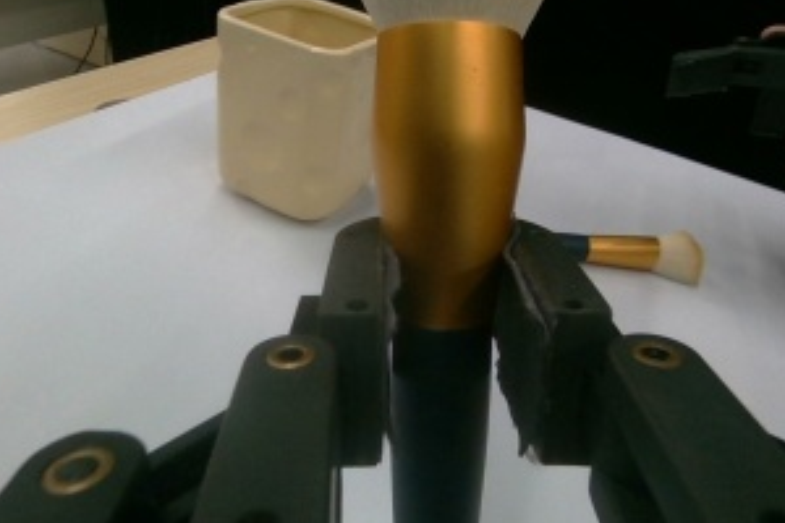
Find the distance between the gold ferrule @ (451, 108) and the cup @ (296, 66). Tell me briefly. The distance is about 22.4 centimeters.
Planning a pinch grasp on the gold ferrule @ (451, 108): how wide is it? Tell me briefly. I'd put it at 2.0 centimeters.
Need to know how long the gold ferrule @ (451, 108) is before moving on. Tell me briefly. Approximately 4.3 centimeters.
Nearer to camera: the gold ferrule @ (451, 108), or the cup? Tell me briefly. It looks like the gold ferrule is nearer.
